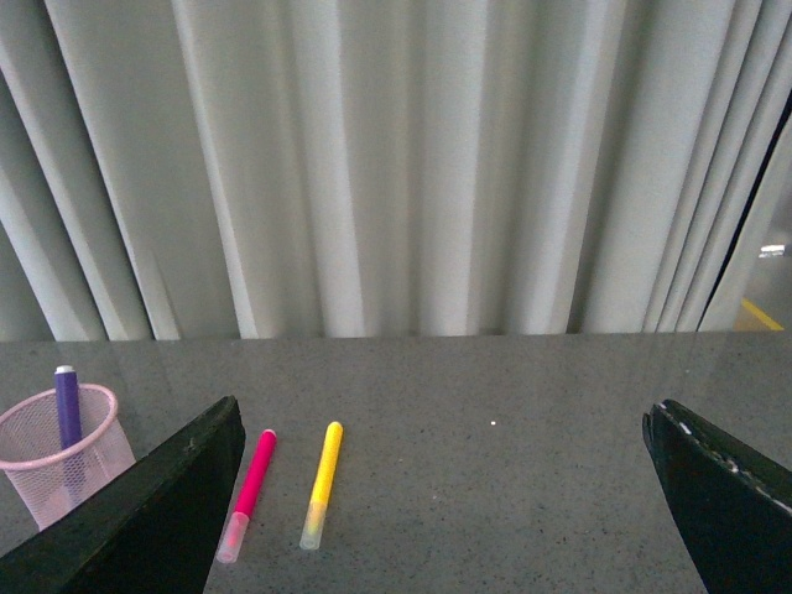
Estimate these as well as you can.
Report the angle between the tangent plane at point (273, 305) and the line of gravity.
3 degrees

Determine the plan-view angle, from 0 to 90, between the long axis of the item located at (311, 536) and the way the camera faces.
4 degrees

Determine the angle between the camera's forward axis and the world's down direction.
63 degrees

